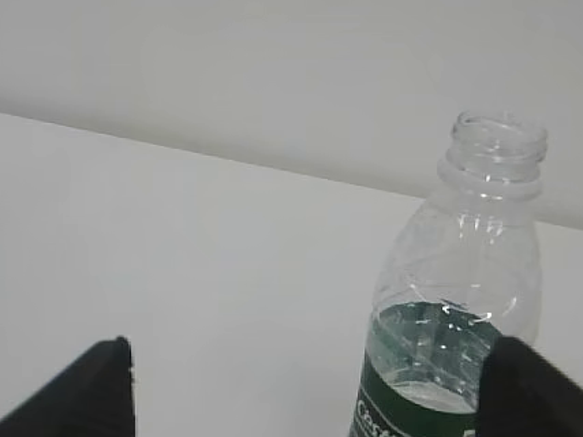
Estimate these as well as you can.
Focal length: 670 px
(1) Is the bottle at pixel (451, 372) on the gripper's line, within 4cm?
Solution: no
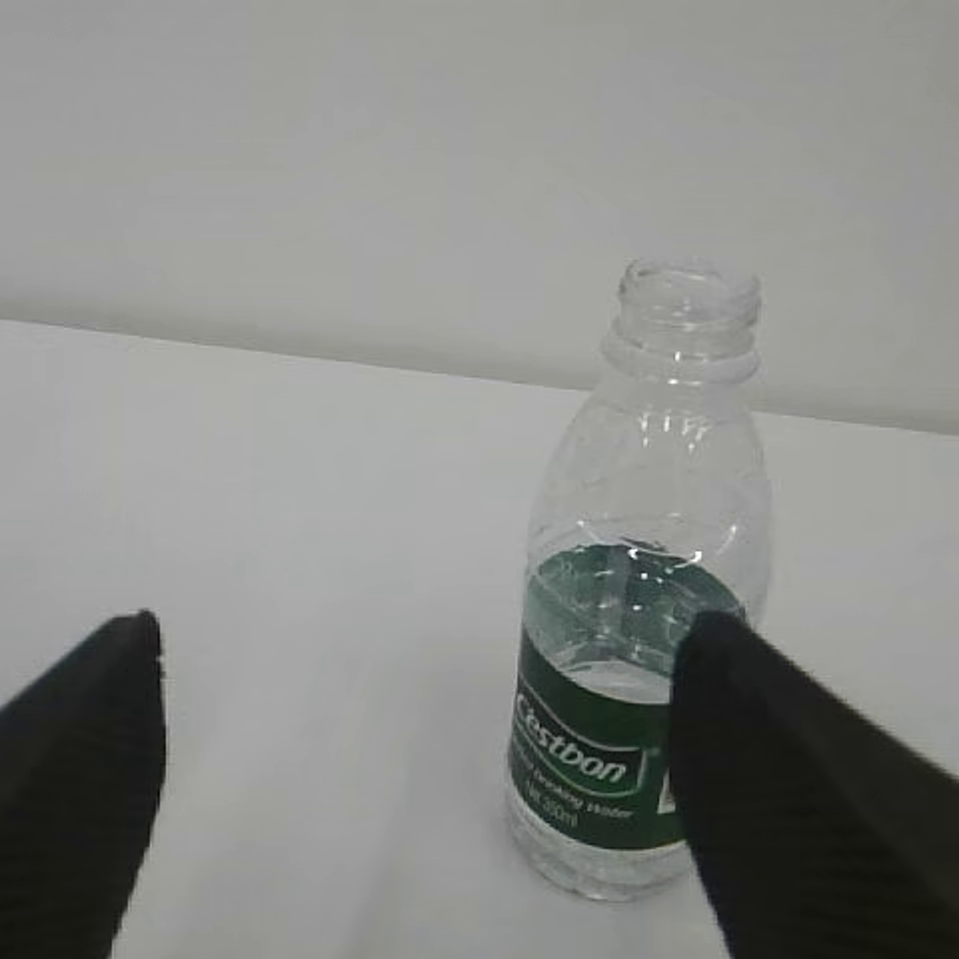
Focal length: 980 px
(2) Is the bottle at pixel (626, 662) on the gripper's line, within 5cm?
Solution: no
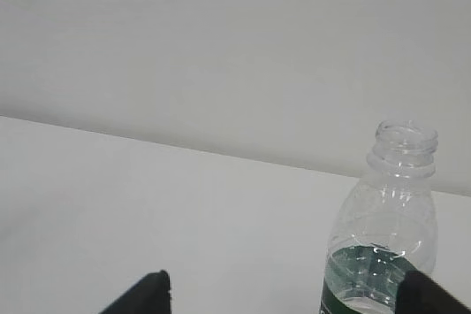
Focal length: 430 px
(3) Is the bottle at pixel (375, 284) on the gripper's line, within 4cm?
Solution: no
